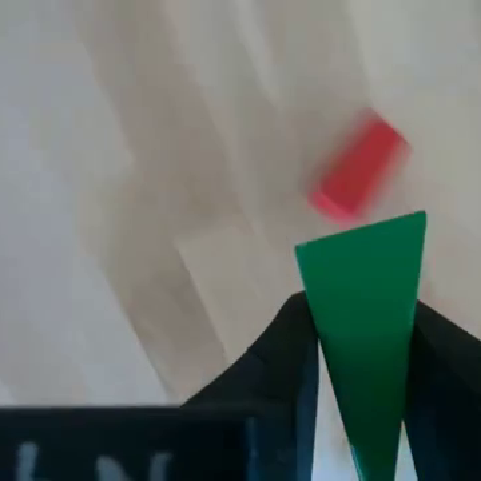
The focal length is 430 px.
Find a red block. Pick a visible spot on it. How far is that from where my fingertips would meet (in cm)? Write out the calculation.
Where the fingertips would meet: pixel (347, 311), depth ≈ 10.9 cm
Red block: pixel (357, 166), depth ≈ 25.6 cm
Forward = object depth - fingertip depth = 25.6 - 10.9 = 14.7 cm
Right of the fingertips ≈ 2.0 cm
Down from the fingertips ≈ -6.1 cm
Distance = sqrt(forward^2 + right^2 + down^2) = sqrt(14.7^2 + 2.0^2 + (-6.1)^2) = 16.0 cm
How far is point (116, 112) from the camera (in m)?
0.244
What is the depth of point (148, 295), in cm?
27.4
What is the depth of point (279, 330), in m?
0.080
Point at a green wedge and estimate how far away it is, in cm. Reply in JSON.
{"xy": [364, 340], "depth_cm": 8.4}
